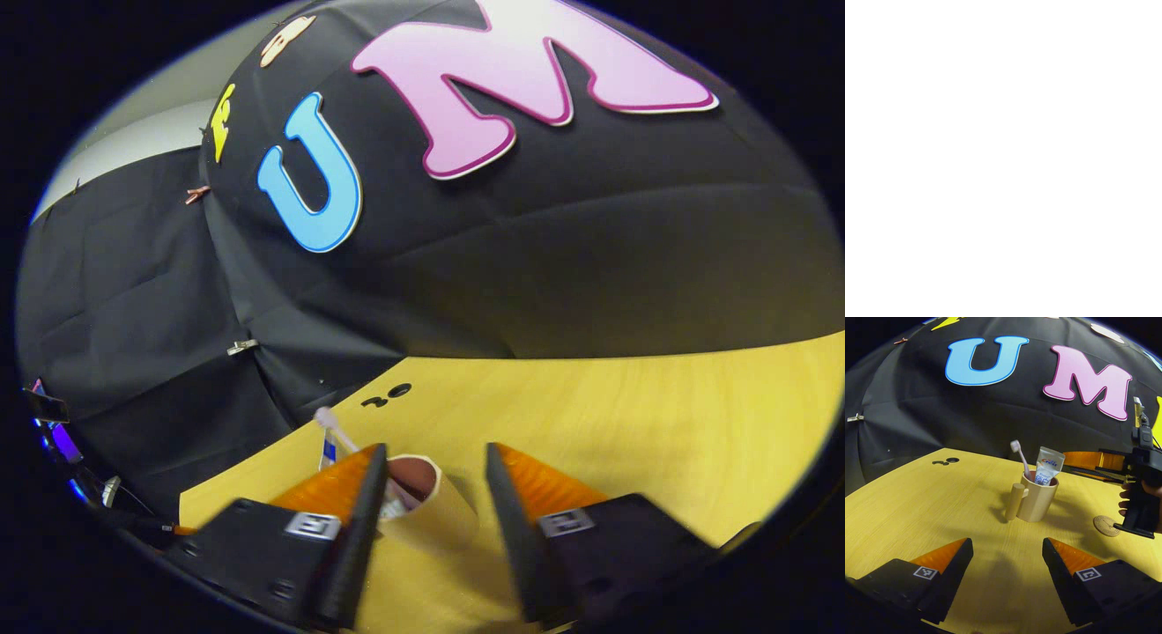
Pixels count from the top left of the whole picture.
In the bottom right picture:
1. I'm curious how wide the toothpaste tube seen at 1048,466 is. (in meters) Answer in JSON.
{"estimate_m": 0.045}
